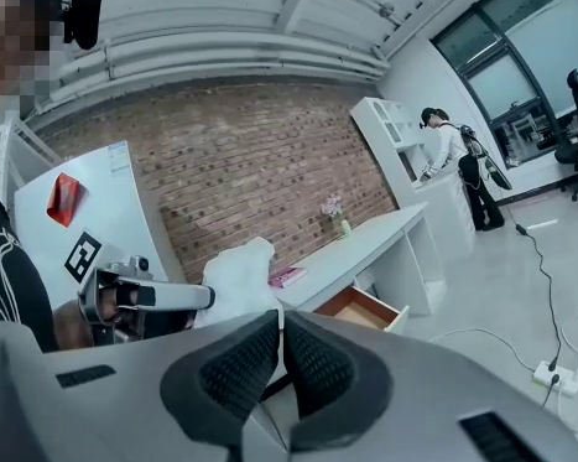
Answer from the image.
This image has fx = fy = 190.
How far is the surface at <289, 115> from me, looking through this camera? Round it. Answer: 5 ft.
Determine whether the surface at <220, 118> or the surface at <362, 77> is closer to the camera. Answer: The surface at <220, 118>.
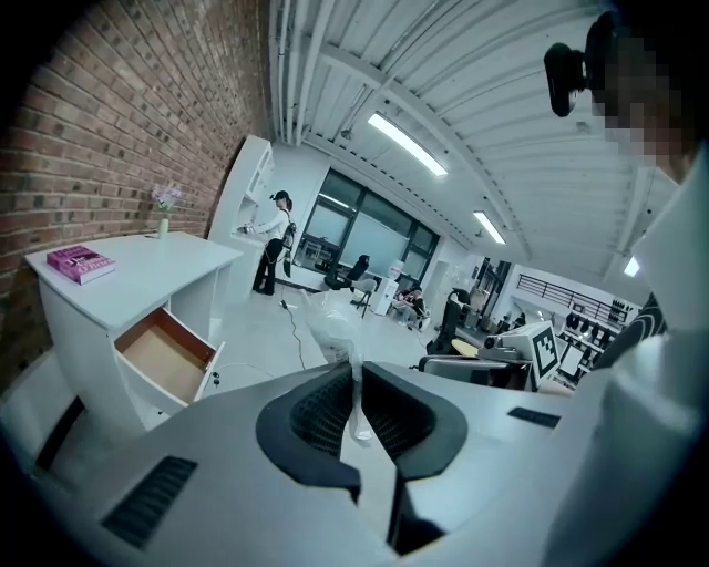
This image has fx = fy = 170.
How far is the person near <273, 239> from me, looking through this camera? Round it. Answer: 7 ft.
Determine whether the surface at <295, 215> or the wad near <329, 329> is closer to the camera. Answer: The wad near <329, 329>.
